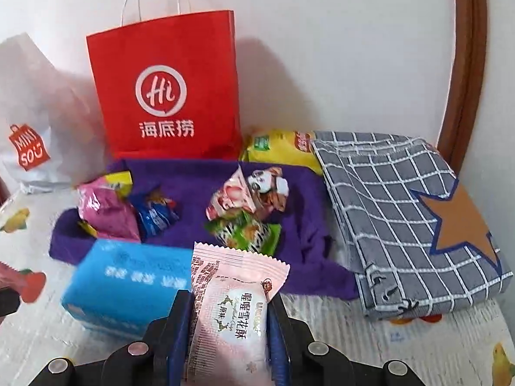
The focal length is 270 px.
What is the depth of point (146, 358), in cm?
7.1
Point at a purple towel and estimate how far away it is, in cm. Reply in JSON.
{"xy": [190, 182], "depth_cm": 42.7}
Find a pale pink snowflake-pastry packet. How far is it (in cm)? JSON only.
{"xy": [233, 283], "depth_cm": 11.8}
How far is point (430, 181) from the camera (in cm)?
34.3
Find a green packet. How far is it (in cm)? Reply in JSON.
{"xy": [243, 233], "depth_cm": 28.6}
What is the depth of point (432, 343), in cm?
20.2
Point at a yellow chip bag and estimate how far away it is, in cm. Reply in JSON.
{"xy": [277, 146], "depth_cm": 43.0}
